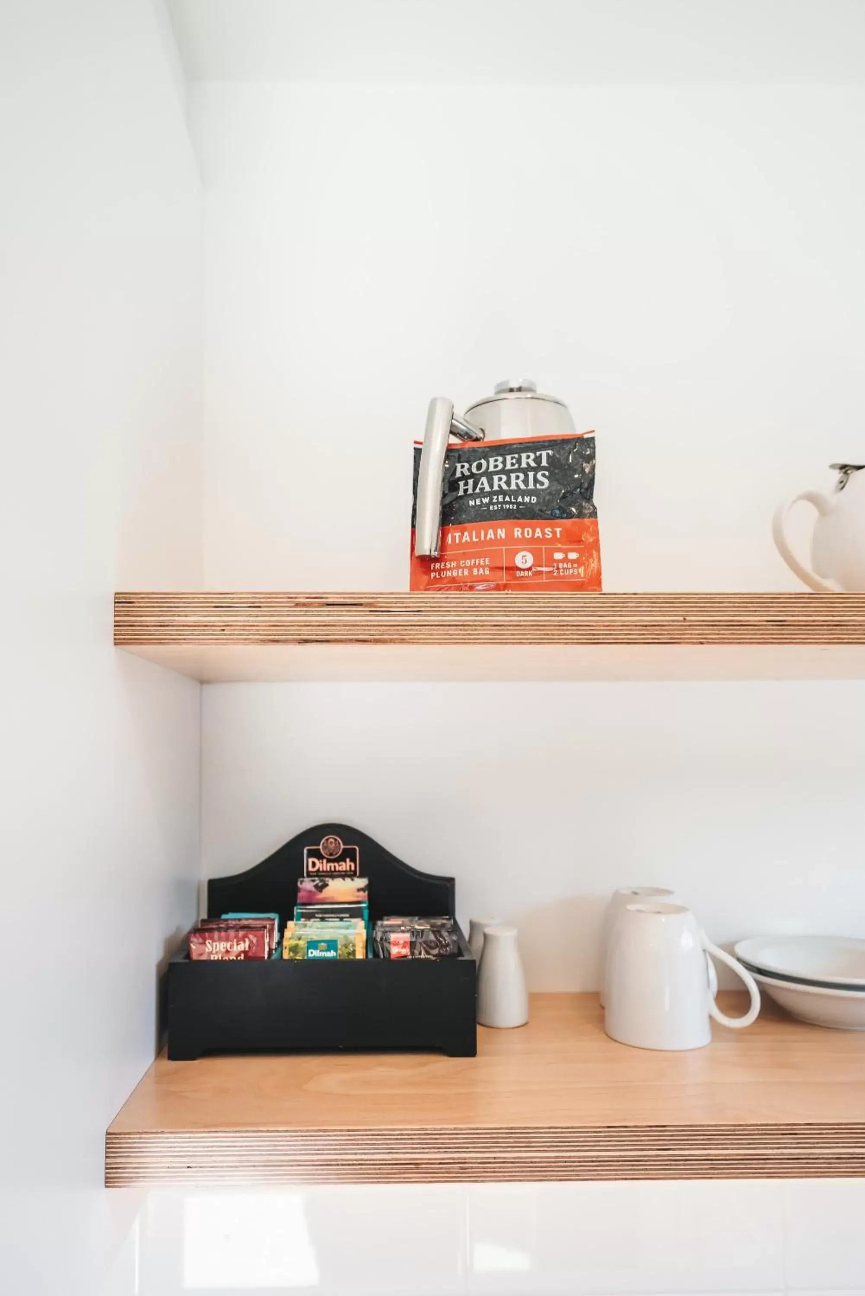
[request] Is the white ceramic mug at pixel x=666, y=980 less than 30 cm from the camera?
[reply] no
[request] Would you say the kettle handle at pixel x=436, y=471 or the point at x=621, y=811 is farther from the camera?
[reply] point at x=621, y=811
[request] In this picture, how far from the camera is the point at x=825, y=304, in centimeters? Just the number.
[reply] 101.3
